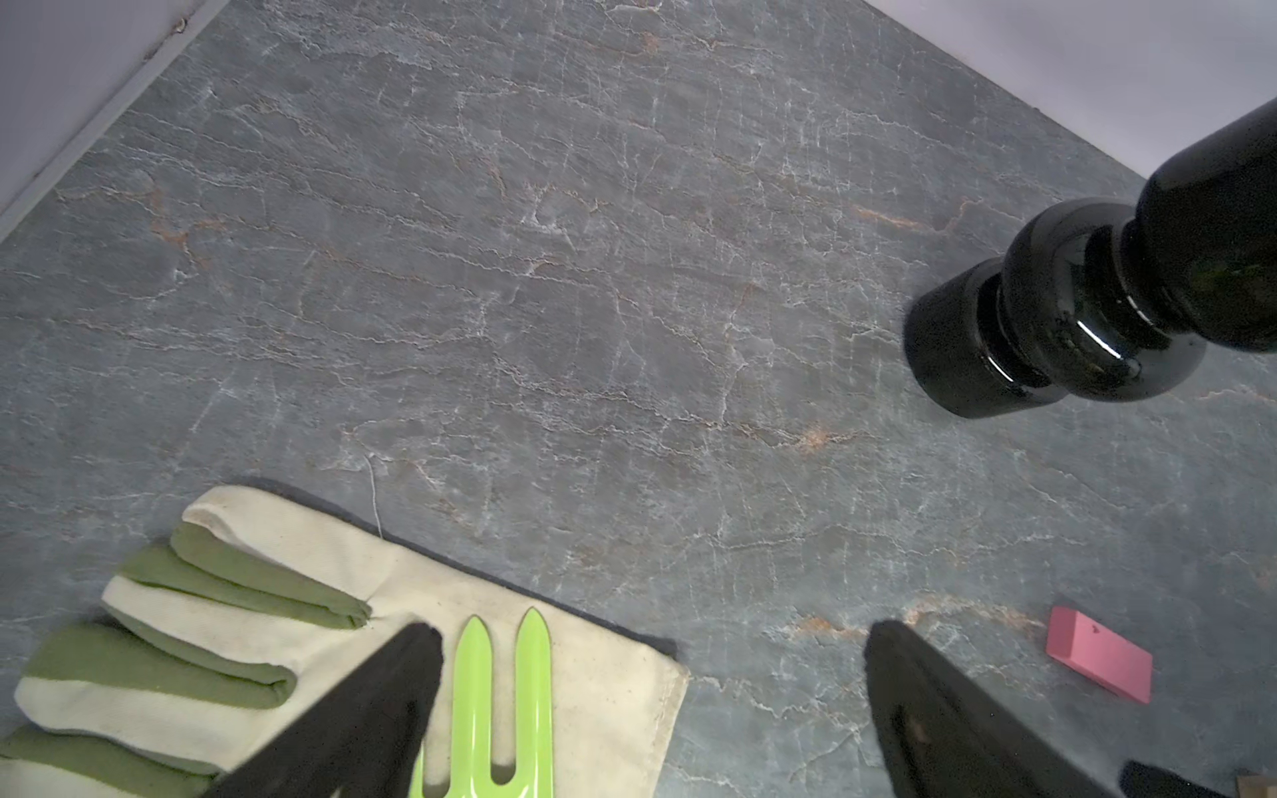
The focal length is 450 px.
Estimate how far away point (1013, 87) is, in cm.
39.9
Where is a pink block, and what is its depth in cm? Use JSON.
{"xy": [1084, 644], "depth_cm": 26.8}
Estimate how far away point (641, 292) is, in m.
0.27
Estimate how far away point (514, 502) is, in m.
0.23
